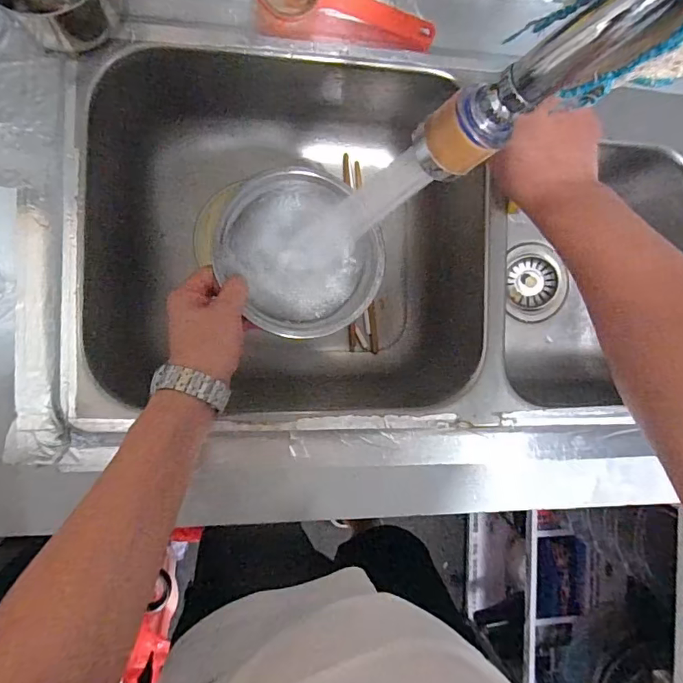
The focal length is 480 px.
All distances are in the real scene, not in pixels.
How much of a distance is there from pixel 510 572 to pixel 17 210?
55.44 inches

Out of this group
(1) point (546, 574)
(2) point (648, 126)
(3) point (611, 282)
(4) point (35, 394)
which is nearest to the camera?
(3) point (611, 282)

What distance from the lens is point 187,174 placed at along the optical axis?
60.4 cm

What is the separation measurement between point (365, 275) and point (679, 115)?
442 millimetres

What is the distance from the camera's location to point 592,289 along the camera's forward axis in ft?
1.023

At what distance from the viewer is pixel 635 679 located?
905 millimetres

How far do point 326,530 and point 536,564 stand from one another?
0.513 meters

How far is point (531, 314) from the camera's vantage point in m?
0.687

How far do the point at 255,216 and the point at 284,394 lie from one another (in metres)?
0.270

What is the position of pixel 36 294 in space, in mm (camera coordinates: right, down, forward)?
(-291, -46, 453)

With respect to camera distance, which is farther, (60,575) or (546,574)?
(546,574)

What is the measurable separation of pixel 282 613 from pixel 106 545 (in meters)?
0.221

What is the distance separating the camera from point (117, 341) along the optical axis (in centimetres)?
52.0

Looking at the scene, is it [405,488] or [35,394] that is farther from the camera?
[405,488]

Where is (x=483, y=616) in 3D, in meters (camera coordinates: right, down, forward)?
(0.357, 0.690, 1.270)

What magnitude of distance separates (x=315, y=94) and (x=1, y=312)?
1.443ft

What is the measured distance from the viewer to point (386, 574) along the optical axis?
2.960 ft

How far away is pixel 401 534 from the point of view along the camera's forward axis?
3.025 feet

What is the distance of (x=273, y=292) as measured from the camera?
1.570 ft

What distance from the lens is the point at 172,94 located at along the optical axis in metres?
0.541

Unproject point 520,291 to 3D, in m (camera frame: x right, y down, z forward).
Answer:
(0.262, -0.075, 0.702)

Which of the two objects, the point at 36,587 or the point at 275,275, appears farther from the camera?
the point at 275,275

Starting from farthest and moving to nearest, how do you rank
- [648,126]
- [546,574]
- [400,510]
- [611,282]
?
1. [546,574]
2. [648,126]
3. [400,510]
4. [611,282]
